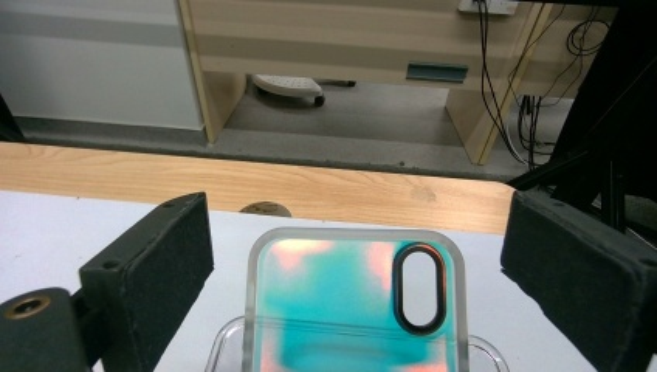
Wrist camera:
**Question:** How far is the phone case @ (352,299) away from the surface at (408,48)? Reply in plain English.
**Answer:** The real-world distance between the phone case @ (352,299) and the surface at (408,48) is approximately 1.213 metres.

**Question:** Okay, the phone case @ (352,299) versus the surface at (615,222): which one's closer to the camera? Reply in plain English.
**Answer:** Comparing how far the phone case @ (352,299) and the surface at (615,222) are from the camera, the nearer is the phone case @ (352,299).

**Question:** Please determine how far apart the surface at (34,352) and the surface at (371,25) are. Reply in plain English.
**Answer:** In the real scene, the surface at (34,352) and the surface at (371,25) are separated by 1.248 metres, point to point.

**Question:** Which of the surface at (371,25) and the surface at (34,352) is at the greater distance from the camera? Reply in plain English.
**Answer:** Measured from the camera, the farther of the surface at (371,25) and the surface at (34,352) is the surface at (371,25).

**Question:** is the surface at (439,129) behind the surface at (408,48) depth-wise
True or false?
**Answer:** true

**Question:** Give me the depth of the surface at (595,344). Reply in plain English.
**Answer:** The surface at (595,344) is at a depth of 0.066 metres.

